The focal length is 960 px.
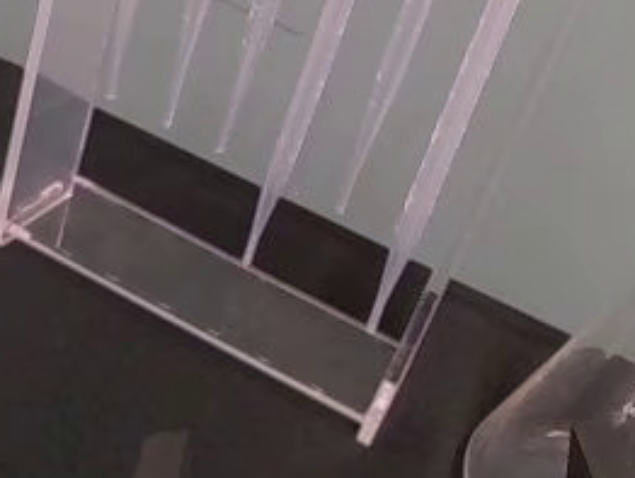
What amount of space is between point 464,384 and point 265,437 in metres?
0.090

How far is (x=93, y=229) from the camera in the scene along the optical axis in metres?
0.369

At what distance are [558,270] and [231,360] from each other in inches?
15.83

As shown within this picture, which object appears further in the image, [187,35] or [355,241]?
[355,241]

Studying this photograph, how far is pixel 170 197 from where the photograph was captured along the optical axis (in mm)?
413

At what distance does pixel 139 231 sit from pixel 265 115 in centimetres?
29.4

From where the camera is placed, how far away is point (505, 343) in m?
0.403

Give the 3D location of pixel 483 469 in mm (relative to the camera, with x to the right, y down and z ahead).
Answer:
(53, 73, 315)

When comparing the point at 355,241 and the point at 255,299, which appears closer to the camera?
the point at 255,299

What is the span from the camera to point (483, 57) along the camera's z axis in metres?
0.277

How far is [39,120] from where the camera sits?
13.10 inches

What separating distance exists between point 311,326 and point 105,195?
0.099 meters

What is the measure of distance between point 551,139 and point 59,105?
0.399 m

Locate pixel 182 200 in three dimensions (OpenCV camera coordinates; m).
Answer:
(-0.058, -0.017, 0.414)

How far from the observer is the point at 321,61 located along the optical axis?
0.301 m

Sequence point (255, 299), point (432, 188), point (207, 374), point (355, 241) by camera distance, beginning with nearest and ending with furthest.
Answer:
1. point (432, 188)
2. point (207, 374)
3. point (255, 299)
4. point (355, 241)

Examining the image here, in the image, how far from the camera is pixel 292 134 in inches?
12.47

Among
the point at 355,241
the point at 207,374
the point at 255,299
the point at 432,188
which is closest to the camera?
the point at 432,188

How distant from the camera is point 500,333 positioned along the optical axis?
1.342 feet

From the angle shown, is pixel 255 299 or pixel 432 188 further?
pixel 255 299

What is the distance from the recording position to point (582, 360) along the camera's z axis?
0.292 metres

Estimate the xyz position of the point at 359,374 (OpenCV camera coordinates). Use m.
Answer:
(0.015, 0.048, 0.352)

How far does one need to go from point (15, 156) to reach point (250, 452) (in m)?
0.129
